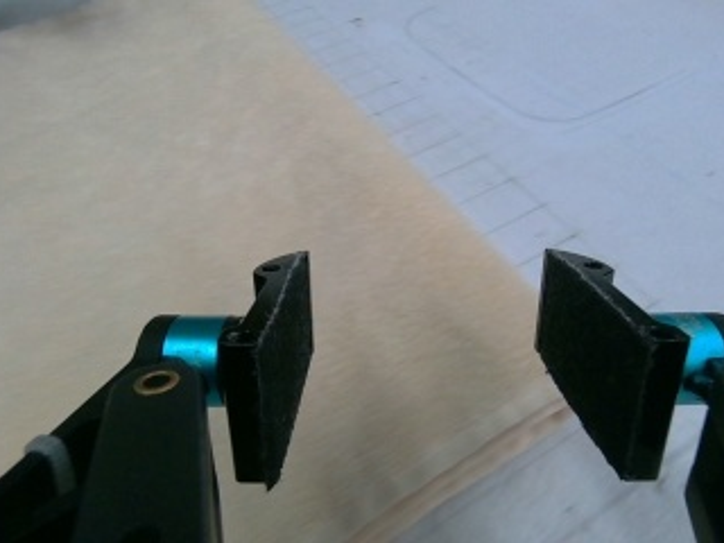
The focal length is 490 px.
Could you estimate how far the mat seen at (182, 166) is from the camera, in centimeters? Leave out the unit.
24.1
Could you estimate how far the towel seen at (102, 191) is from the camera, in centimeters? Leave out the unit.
23.5
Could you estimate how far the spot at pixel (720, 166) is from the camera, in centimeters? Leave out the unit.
20.6
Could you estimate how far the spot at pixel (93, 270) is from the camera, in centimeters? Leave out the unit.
20.4
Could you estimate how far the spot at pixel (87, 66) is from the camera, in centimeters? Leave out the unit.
31.4
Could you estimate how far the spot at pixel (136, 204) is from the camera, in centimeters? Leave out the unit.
22.7
